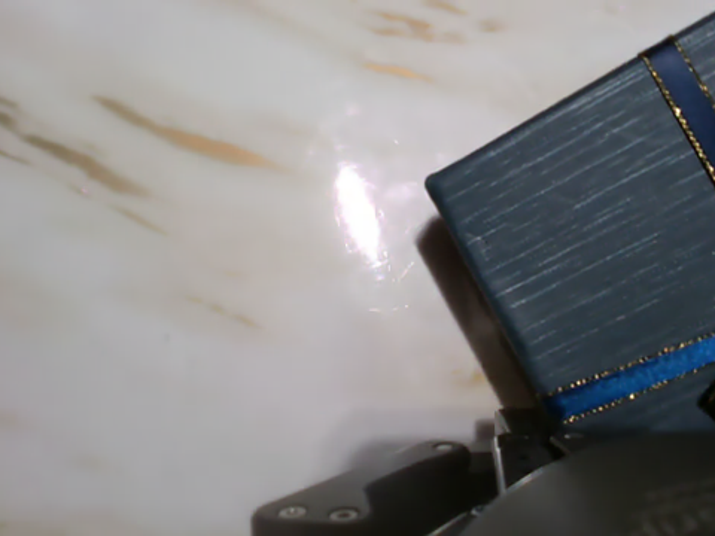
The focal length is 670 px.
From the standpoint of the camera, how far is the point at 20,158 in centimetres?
26.7

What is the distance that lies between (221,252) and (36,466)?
0.337 feet

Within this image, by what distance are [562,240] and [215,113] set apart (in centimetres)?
14.8

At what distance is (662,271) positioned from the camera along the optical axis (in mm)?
181

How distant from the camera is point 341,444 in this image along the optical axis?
25.6 cm

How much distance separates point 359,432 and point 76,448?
0.104 metres

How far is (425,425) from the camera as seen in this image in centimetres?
25.5

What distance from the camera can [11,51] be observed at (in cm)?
27.1

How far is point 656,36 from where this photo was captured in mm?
266

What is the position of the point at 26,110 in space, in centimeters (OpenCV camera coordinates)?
(-12.6, -6.0, 26.9)

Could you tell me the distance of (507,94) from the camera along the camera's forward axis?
0.265m

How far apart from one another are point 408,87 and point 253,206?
77mm

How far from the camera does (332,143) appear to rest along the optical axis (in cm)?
26.5

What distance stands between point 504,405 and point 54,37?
0.735 ft

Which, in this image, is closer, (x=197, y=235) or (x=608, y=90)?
(x=608, y=90)

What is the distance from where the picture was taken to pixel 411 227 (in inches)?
10.30

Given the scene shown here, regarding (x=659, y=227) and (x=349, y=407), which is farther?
(x=349, y=407)

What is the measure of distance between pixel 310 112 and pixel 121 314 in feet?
0.346

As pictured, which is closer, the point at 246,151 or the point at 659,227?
the point at 659,227

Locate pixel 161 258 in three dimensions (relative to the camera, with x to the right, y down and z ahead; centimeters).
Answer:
(-7.4, -0.4, 26.3)

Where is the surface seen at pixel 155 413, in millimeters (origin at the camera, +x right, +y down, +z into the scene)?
(-75, 54, 258)
